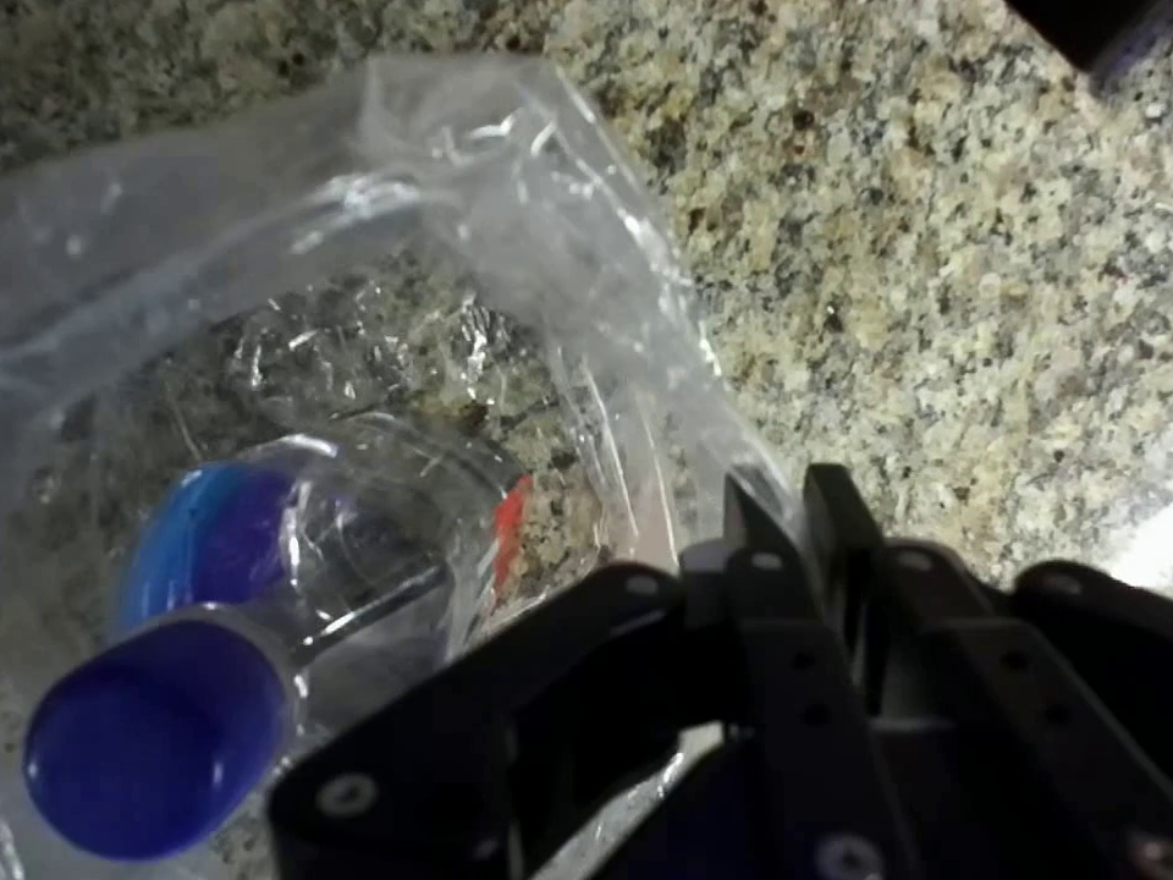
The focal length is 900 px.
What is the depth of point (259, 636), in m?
0.145
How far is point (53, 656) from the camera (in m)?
0.309
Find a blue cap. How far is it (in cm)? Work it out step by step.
Position in the image: (158, 725)
Opposite edges: (81, 664), (231, 813)
Apparent span = sqrt((231 - 81)^2 + (813 - 664)^2) = 211 px
Actual span: about 3.0 cm
Depth = focal length * actual span / apparent span = 900 * 3.0 / 211 = 12.8 cm
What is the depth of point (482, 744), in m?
0.091
